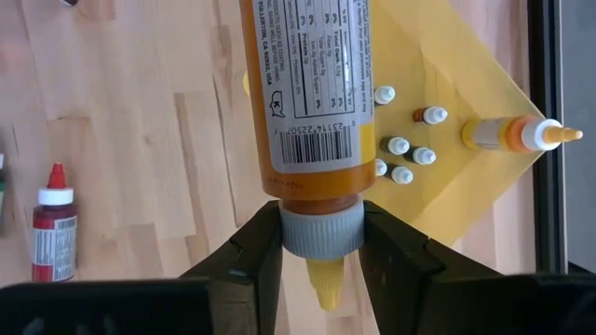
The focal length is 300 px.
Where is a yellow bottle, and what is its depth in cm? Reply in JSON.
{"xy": [307, 36], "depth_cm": 7.0}
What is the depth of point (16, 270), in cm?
32.4
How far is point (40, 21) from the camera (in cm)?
30.1
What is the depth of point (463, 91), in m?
0.345
